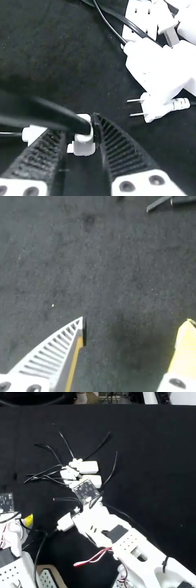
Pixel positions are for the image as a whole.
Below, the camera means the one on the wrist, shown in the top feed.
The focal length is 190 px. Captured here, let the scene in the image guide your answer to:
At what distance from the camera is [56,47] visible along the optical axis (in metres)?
0.191

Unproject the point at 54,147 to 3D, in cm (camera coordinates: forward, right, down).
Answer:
(9.8, -2.2, 2.5)

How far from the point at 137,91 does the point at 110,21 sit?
0.078m

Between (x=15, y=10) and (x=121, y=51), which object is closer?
(x=121, y=51)

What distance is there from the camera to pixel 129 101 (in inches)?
6.59

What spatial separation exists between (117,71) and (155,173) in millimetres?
111

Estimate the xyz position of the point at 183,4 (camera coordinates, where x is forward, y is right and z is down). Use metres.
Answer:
(0.166, 0.075, -0.082)

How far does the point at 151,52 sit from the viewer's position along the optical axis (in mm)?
153

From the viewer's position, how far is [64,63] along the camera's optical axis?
18.5 centimetres

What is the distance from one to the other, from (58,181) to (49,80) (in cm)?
11.2

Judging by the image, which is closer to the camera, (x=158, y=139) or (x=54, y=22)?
(x=158, y=139)

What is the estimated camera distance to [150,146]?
6.13 inches

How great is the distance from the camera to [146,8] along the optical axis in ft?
0.568

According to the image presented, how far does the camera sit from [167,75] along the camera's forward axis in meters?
0.146

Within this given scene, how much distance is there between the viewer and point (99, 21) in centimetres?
19.4

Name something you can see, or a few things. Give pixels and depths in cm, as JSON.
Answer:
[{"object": "loose two-prong plug", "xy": [155, 107], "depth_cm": 15.7}]

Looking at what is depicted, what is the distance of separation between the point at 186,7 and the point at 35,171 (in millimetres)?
172
